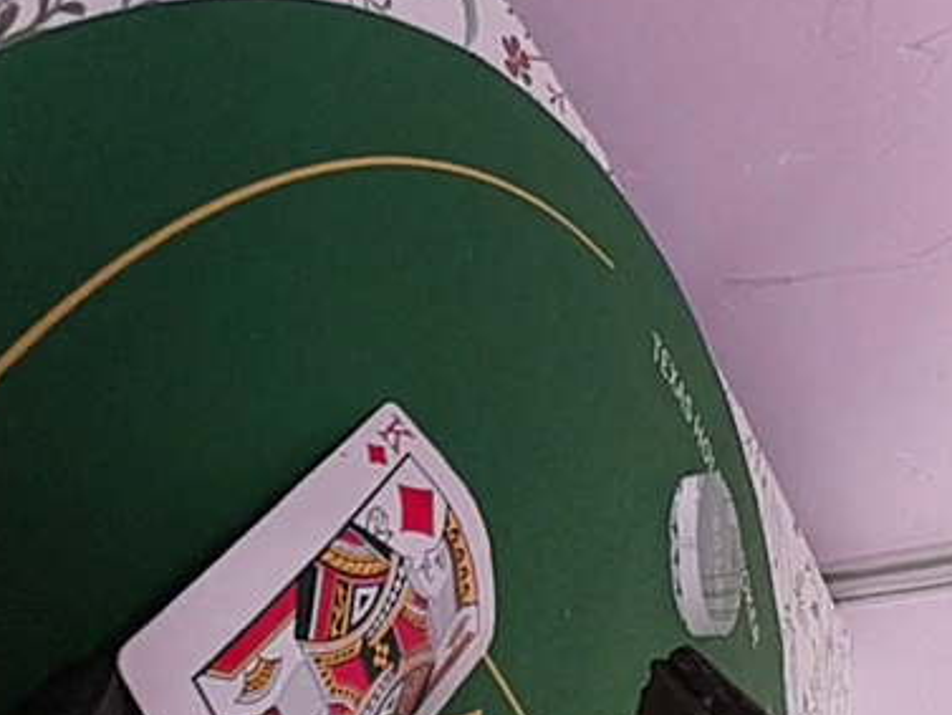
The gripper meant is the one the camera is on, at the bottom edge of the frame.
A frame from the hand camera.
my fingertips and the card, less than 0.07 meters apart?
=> yes
